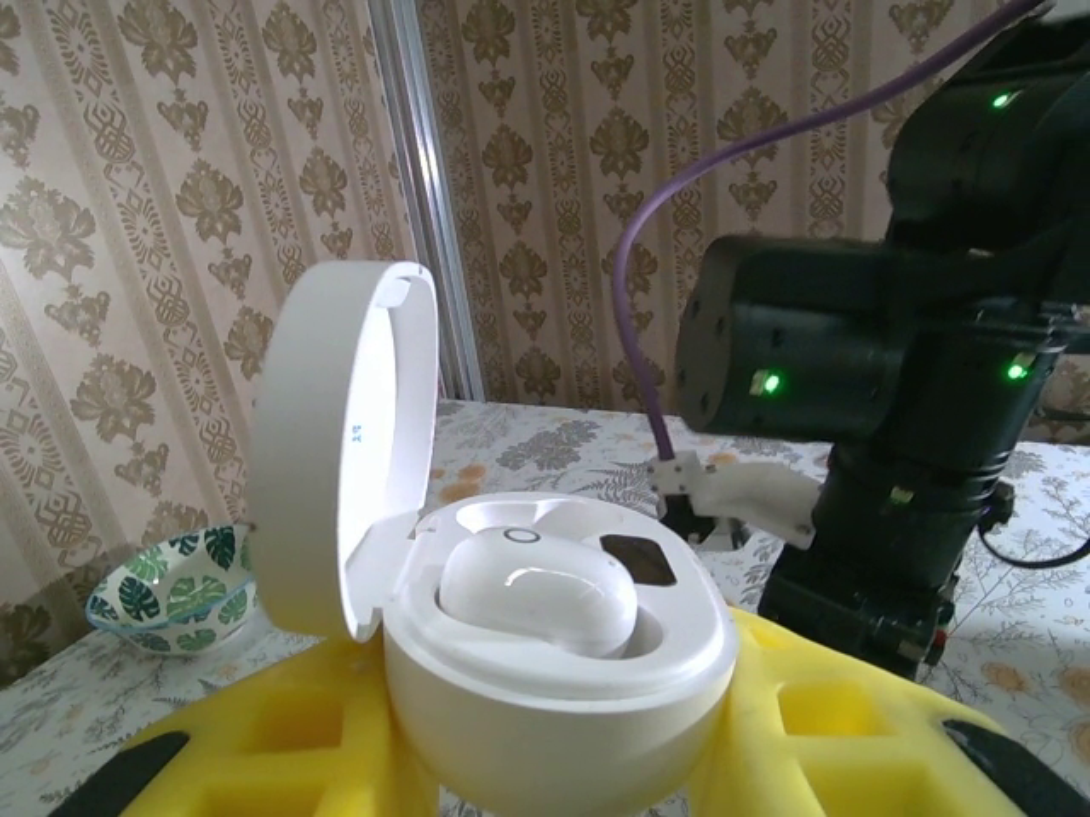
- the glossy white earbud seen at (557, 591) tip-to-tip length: 2.5 centimeters
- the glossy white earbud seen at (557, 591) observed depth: 8.1 centimeters
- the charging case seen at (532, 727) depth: 6.8 centimeters
